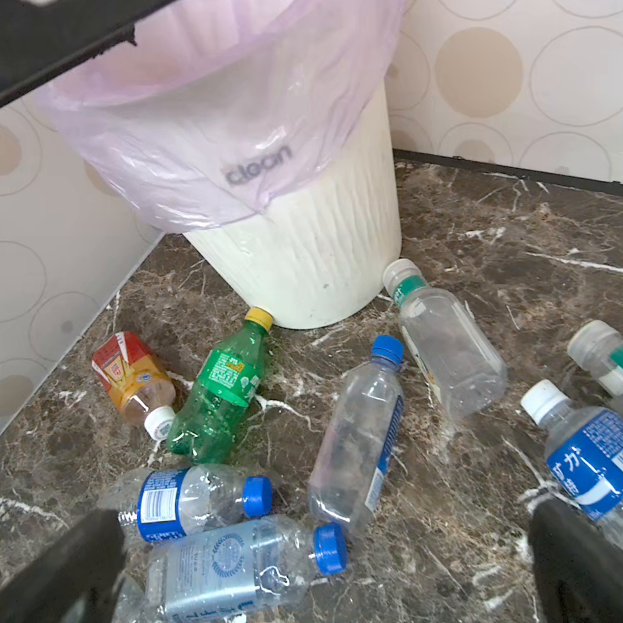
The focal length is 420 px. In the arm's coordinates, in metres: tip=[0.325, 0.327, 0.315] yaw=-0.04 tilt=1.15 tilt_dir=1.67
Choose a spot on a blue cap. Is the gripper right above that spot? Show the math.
Blue cap: at (329, 535)
Where the gripper would land: (439, 602)
Offset right in the picture ≈ -0.074 m
Offset up in the picture ≈ 0.040 m
Picture right, in the arm's axes = (cos(yaw), sin(yaw)) = (cos(-0.04), sin(-0.04)) = (0.999, -0.040)
Picture up, in the arm's axes = (-sin(yaw), cos(yaw)) = (0.040, 0.999)
Move = offset right × picture right + offset up × picture up = -0.074 × (0.999, -0.040) + 0.040 × (0.040, 0.999) = (-0.072, 0.043) m
New position = tip + move = (0.325, 0.327) + (-0.072, 0.043) = (0.253, 0.370) m
Distance to move = √((-0.072)² + 0.043²) = 0.084 m
Lined up (within 0.02 m)? 0.084 ≥ 0.02, so no
